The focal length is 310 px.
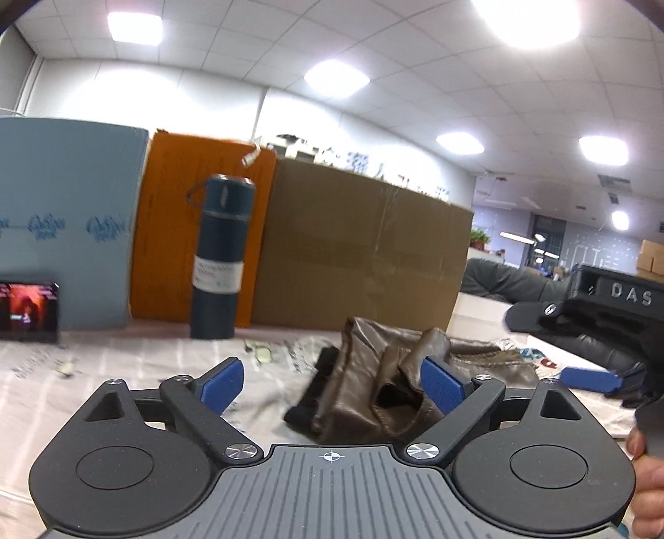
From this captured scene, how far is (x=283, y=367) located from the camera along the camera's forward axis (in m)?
0.369

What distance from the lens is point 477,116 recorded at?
9.967 ft

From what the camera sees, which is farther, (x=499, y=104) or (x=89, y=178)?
(x=499, y=104)

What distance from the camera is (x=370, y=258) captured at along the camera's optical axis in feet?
1.744

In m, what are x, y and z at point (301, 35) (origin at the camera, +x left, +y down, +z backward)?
(0.292, -2.277, -2.138)

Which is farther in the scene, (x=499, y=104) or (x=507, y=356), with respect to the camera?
(x=499, y=104)

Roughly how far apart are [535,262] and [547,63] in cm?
488.7

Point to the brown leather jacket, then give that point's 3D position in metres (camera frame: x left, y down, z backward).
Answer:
[373, 386], at (-0.032, 0.081, -0.240)

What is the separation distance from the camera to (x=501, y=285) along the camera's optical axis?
171.2cm

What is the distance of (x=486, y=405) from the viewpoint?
0.077 meters

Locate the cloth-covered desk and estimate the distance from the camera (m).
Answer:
(125, 373), 0.254 m

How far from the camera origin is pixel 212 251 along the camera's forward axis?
0.357 m

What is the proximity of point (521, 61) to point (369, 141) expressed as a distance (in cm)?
286.9

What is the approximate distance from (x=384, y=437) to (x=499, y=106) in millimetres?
3609

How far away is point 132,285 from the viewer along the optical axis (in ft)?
1.271

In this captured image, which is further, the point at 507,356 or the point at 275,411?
the point at 507,356

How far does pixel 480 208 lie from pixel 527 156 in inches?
85.03

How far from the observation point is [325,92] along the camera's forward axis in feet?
11.285

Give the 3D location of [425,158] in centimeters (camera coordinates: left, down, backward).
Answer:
(-160.0, -221.5, -491.4)
